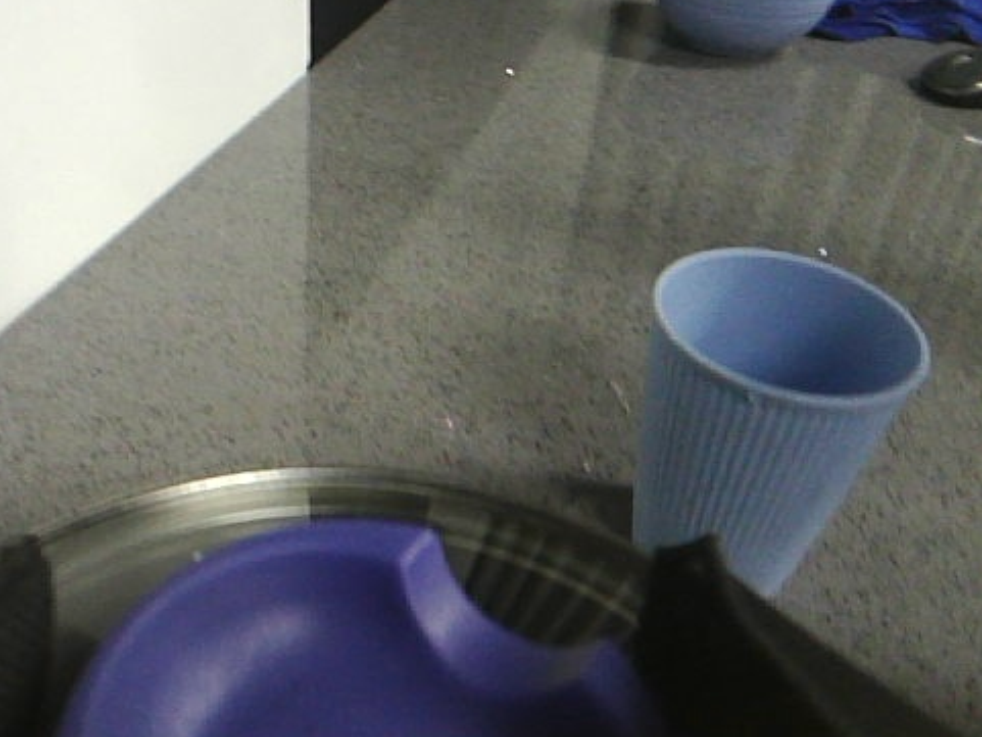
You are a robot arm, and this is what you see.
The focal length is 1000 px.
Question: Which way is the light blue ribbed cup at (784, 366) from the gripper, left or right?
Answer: right

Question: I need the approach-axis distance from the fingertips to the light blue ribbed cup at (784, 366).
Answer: 232 mm

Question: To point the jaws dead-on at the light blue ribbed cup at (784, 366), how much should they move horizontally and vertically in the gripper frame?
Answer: right: 157 mm; down: 68 mm

